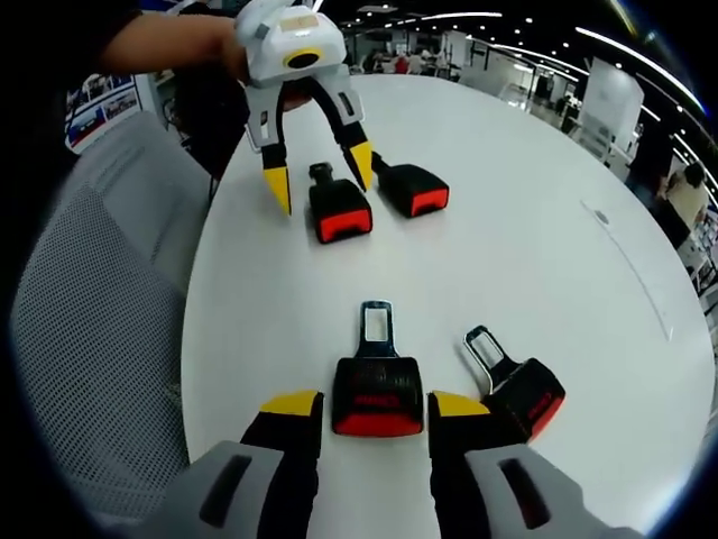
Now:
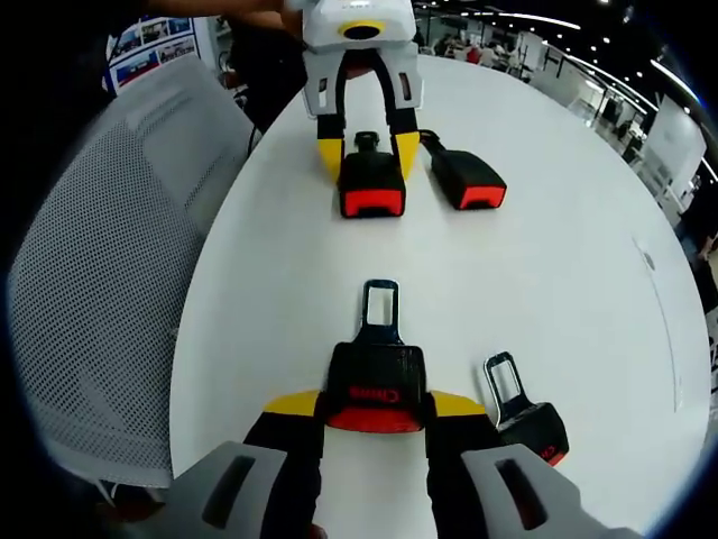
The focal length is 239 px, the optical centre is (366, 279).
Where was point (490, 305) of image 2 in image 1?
[457, 292]
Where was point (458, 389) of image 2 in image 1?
[448, 367]
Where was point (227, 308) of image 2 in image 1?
[224, 346]
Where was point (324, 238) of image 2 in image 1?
[299, 266]
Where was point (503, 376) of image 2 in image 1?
[483, 346]
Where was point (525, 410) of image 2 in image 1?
[514, 371]
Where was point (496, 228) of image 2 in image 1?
[449, 225]
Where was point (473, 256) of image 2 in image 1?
[433, 254]
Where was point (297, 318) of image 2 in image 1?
[292, 340]
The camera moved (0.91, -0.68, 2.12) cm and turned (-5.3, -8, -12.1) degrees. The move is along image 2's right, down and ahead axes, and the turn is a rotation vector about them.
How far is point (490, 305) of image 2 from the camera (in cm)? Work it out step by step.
Same point in image 1: (457, 292)
Lens distortion: too large to triangulate
Depth ~ 15.7 cm
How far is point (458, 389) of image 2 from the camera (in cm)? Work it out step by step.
Same point in image 1: (448, 367)
Lens distortion: too large to triangulate
Depth ~ 13.0 cm
